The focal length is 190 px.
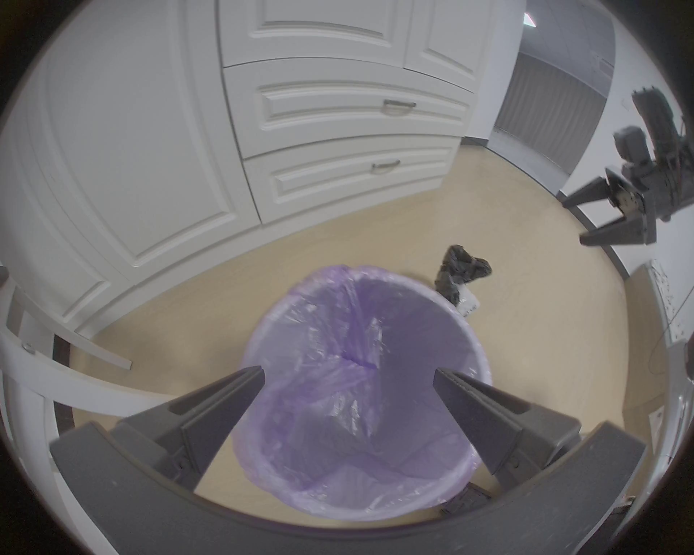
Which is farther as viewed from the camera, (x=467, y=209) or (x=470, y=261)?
(x=467, y=209)

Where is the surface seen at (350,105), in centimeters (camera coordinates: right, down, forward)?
(1.0, -38.2, 32.2)

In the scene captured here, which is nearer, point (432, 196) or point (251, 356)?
point (251, 356)

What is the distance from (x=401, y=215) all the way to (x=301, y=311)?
582 millimetres

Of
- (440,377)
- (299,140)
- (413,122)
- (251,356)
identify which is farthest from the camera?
(413,122)

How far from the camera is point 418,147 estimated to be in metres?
0.521

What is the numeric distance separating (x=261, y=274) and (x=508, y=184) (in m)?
1.630

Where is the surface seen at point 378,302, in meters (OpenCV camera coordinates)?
(0.036, 0.028, 0.206)

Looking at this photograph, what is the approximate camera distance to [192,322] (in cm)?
38.5

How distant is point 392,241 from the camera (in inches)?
22.23

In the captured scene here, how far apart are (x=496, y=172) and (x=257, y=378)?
1835 millimetres

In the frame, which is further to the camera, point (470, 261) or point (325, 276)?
point (470, 261)

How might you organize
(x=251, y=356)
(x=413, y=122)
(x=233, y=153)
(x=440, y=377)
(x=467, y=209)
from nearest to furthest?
(x=440, y=377), (x=251, y=356), (x=233, y=153), (x=413, y=122), (x=467, y=209)

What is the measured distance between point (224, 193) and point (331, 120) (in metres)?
0.285

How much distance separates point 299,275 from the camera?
0.481m

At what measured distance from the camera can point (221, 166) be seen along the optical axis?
11.67 inches

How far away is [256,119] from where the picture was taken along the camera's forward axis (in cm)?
26.4

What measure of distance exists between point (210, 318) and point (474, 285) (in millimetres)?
726

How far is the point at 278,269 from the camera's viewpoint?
1.601 feet

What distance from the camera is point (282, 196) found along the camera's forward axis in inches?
17.20

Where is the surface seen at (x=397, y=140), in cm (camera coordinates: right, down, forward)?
(14.8, -40.2, 46.0)

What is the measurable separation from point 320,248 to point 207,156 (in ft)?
1.186

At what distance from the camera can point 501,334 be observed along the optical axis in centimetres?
40.4
